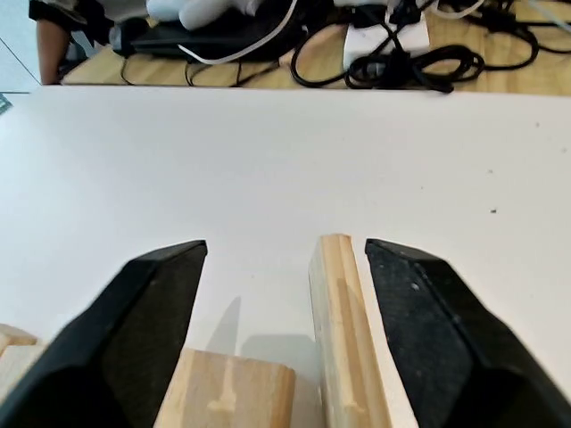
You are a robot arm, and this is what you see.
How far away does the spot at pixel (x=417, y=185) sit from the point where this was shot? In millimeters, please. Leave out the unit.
201
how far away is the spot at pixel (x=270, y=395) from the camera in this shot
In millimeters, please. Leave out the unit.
120
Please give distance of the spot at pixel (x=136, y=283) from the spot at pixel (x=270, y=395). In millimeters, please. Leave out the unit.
87
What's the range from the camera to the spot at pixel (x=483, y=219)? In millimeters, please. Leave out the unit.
177
